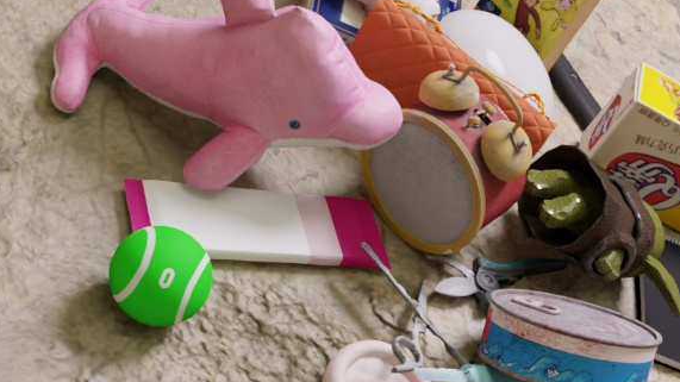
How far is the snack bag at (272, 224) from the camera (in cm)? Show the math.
Endpoints: (128, 215), (383, 239)
Actual size ≈ 18.8 cm
Size in the image = √((383 − 128)² + (239 − 215)²) = 256 px
Focal length ≈ 1090 px
Depth = focal length × actual size / size in the image = 1090 × 18.8 / 256 = 80.0 cm
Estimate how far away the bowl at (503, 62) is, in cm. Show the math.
Endpoints: (451, 12), (548, 139)
Actual size ≈ 14.5 cm
Size in the image = √((548 − 451)² + (139 − 12)²) = 160 px
Depth = focal length × actual size / size in the image = 1090 × 14.5 / 160 = 98.8 cm
